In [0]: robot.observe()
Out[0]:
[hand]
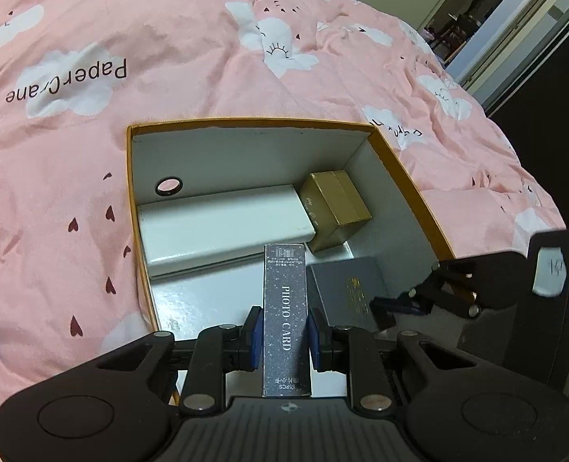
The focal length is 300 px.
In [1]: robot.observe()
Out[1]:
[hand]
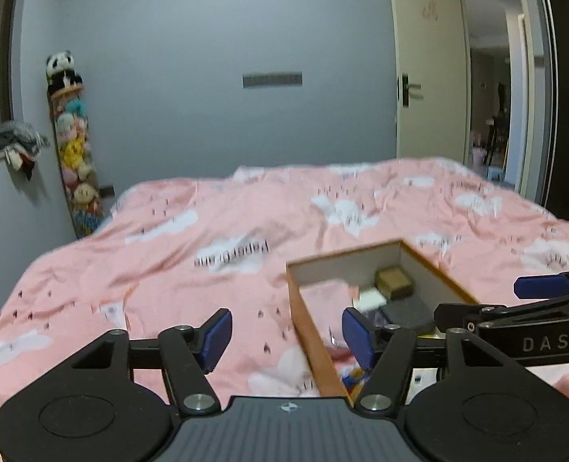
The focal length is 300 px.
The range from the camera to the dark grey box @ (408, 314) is 44.1 cm.
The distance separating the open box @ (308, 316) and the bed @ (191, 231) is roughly 44.9 cm.
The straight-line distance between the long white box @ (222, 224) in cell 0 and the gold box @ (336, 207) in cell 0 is 10.1 cm.
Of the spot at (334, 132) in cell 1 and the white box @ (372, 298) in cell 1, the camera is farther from the spot at (334, 132) in cell 1.
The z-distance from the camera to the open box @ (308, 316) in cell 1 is 36.7 cm.
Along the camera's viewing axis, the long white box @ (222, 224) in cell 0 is 25.6 cm out.
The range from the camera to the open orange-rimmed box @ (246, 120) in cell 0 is 20.3 cm.
